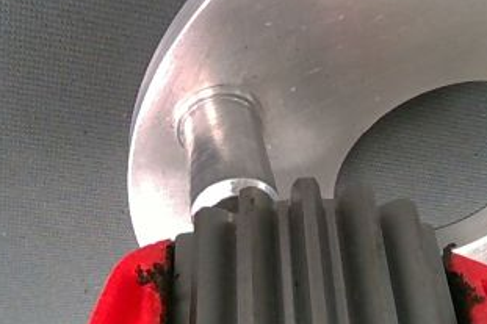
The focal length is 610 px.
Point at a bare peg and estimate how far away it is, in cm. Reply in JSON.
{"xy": [224, 146], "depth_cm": 10.7}
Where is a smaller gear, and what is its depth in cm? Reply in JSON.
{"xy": [318, 323], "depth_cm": 7.3}
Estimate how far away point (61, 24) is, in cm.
11.2
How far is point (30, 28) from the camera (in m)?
0.111
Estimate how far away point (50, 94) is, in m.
0.119
